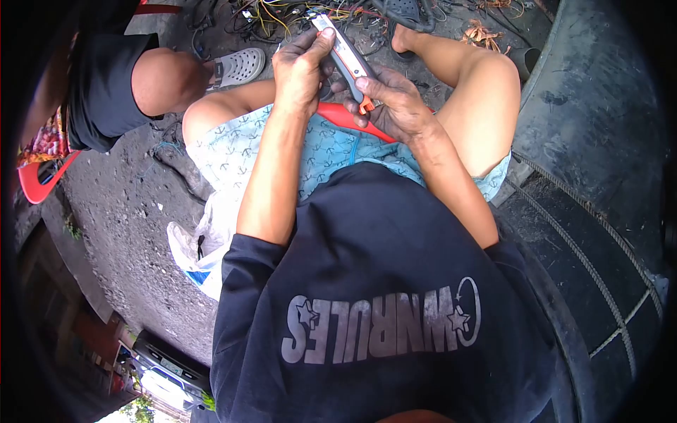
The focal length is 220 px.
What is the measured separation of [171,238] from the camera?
2.193ft

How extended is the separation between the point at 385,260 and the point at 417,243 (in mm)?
44

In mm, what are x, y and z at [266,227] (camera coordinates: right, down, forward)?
(-101, 18, 266)

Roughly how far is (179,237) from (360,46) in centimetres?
100.5

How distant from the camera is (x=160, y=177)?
0.845 metres

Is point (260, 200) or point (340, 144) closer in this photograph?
point (260, 200)

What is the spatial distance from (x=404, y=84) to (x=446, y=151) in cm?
9.8

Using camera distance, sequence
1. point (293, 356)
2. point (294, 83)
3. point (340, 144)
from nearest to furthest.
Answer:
point (293, 356), point (294, 83), point (340, 144)

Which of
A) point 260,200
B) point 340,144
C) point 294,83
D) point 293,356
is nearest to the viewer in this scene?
point 293,356

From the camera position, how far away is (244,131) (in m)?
0.270

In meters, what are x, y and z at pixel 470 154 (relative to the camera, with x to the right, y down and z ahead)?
(0.186, -0.088, 0.273)

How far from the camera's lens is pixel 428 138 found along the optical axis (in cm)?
24.2

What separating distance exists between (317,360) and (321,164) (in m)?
0.272

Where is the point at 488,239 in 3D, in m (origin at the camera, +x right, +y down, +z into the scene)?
(0.205, 0.037, 0.257)

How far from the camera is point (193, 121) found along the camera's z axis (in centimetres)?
24.0

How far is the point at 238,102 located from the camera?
299 millimetres

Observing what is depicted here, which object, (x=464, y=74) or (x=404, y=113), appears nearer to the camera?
(x=404, y=113)

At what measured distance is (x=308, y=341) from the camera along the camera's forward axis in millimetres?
192

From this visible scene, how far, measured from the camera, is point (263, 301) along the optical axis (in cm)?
19.0

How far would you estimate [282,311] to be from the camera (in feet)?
0.638

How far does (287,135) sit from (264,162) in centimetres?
4.3

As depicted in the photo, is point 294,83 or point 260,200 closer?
point 294,83

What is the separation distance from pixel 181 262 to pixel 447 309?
2.961ft
